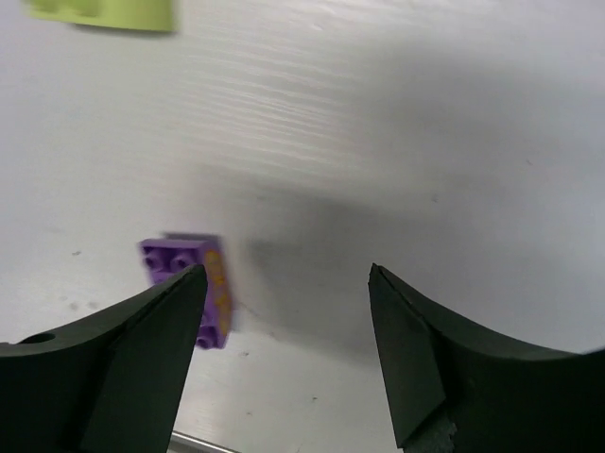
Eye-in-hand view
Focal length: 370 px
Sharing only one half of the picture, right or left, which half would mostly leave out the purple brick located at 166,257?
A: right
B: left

A

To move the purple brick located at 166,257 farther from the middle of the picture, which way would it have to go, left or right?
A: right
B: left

B

